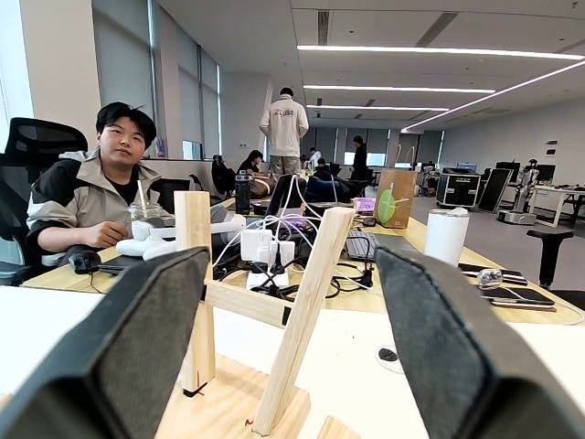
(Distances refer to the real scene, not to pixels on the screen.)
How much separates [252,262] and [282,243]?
3.26 inches

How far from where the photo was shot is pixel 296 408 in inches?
11.03

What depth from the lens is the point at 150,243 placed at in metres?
0.67

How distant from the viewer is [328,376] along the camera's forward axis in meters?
0.36

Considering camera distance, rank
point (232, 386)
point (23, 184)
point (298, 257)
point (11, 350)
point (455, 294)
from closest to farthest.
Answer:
point (455, 294) → point (232, 386) → point (11, 350) → point (298, 257) → point (23, 184)

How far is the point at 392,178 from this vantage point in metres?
1.28

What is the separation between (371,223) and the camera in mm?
1327

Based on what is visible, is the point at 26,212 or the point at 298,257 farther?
the point at 26,212

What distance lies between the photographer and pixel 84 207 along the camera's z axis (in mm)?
1011

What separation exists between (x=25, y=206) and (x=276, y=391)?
1.34 m

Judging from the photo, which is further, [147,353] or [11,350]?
[11,350]

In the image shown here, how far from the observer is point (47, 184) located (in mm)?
964

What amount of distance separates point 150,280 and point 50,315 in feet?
1.80

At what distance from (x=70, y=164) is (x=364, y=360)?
1186 millimetres

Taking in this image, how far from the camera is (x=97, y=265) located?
654 millimetres

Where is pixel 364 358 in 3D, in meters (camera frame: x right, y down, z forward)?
(0.102, 0.172, 0.393)

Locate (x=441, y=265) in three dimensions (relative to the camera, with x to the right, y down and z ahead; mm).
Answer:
(39, 8, 72)

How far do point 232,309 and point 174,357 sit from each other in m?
0.21

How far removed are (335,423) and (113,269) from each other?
1.926 ft

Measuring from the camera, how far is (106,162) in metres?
1.02

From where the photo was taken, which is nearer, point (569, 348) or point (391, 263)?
point (391, 263)

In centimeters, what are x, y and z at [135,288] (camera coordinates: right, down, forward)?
(-3.7, 1.2, 6.5)

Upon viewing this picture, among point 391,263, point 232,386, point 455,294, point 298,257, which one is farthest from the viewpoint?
point 298,257
